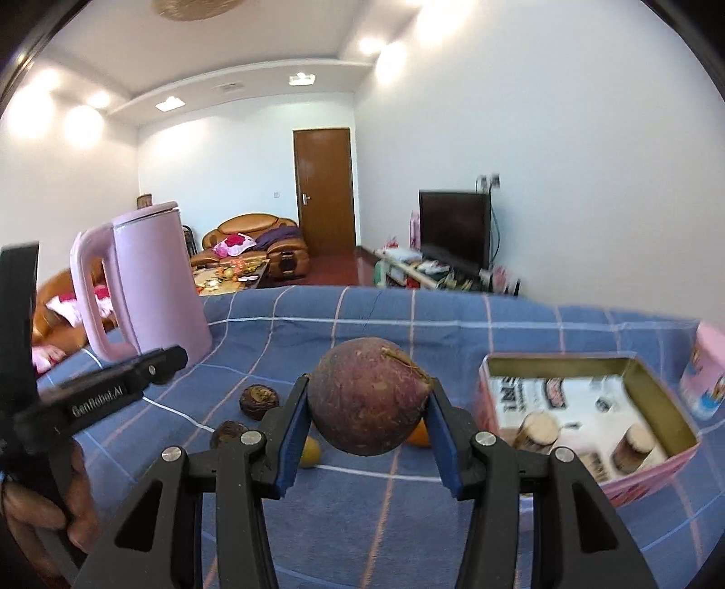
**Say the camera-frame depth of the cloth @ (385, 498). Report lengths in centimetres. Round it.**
16 centimetres.

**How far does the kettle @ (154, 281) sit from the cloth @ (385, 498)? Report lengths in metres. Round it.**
0.33 metres.

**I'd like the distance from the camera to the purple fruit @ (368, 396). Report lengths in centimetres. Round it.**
9 centimetres.

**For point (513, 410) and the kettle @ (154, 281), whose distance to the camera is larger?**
The kettle @ (154, 281).

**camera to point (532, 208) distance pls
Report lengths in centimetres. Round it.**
116 centimetres.

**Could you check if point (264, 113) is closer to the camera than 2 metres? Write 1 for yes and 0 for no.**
0

